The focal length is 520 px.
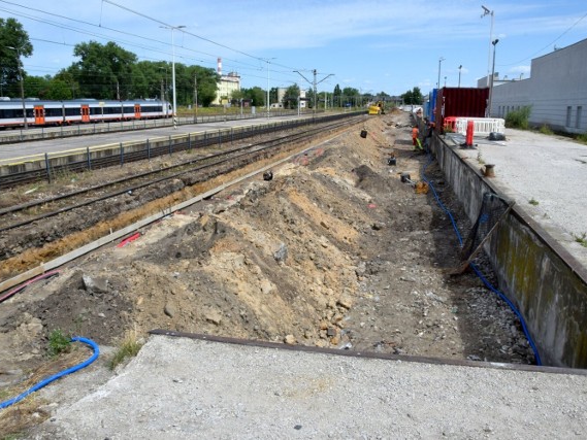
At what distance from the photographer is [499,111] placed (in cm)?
6731

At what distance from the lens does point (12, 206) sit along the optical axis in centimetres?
1541

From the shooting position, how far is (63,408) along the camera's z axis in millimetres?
4842

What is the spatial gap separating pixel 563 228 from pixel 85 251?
36.2 feet

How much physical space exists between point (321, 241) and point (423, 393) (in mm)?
7984

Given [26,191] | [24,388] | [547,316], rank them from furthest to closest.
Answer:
[26,191] > [547,316] > [24,388]

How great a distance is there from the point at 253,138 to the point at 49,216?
28396 millimetres

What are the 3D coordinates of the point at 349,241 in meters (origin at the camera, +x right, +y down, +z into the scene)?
(1.51, 0.59, 14.07)

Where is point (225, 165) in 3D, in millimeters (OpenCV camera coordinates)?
(-3478, -2791, 26311)

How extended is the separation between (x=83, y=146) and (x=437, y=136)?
21360mm

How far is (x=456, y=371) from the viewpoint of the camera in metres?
5.34

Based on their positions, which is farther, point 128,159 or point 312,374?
point 128,159

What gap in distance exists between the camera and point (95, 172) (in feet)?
72.4

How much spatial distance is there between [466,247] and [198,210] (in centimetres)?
963

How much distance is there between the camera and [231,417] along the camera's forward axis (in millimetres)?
4636

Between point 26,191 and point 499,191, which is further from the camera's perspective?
point 26,191

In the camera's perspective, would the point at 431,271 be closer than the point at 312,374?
No

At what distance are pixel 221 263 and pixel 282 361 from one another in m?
3.97

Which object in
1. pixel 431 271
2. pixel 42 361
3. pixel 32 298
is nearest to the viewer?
pixel 42 361

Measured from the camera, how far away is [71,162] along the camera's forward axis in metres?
22.5

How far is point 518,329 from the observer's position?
8.78m

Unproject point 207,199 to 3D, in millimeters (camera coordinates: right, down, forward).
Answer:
(-3391, -818, 20390)

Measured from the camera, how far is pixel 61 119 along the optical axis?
54457 millimetres
